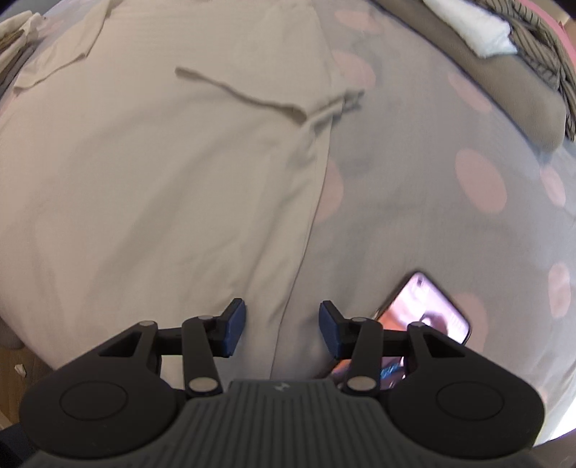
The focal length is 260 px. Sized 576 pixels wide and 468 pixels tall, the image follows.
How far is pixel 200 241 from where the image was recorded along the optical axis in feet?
0.565

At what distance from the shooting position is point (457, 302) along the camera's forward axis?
0.175 m

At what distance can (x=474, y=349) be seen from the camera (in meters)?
0.166

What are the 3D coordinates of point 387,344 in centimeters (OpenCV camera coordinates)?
(3.8, 3.7, 8.8)

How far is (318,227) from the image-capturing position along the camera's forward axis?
0.603 ft

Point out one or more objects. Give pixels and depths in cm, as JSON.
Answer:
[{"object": "lit phone", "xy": [428, 306], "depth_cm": 16.4}, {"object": "T-shirt", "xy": [162, 179], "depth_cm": 18.3}, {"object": "bedspread", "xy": [413, 201], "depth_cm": 19.4}]

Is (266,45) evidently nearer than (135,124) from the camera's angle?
No

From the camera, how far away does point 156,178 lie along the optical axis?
0.183 m

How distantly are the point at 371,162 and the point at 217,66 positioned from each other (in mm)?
177

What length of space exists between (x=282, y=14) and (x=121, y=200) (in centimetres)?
30.9

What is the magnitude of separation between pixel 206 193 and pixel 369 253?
0.398 feet

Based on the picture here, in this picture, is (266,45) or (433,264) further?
(266,45)

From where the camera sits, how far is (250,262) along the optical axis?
0.174 meters

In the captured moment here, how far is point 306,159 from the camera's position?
0.198 meters

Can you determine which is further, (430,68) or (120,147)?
(430,68)

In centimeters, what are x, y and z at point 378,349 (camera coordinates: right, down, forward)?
(2.9, 3.2, 7.3)

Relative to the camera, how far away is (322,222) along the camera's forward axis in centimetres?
18.5

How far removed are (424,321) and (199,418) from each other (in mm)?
165
